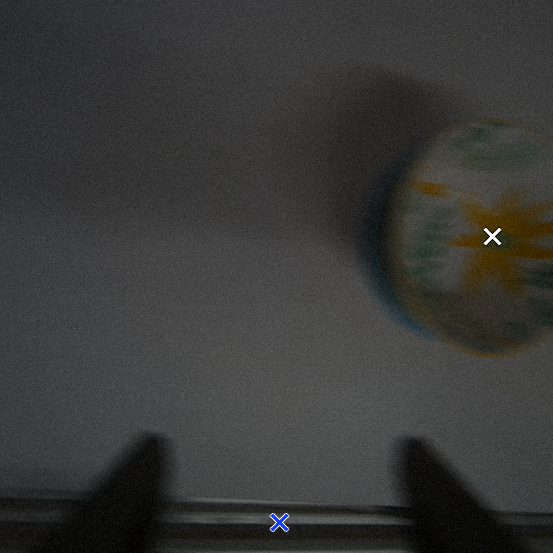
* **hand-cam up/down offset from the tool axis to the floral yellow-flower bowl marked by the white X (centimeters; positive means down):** -0.7
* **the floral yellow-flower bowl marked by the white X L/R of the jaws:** right
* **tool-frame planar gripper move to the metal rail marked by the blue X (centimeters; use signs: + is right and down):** -0.6, 20.5
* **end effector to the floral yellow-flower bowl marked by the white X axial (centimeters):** 14.3
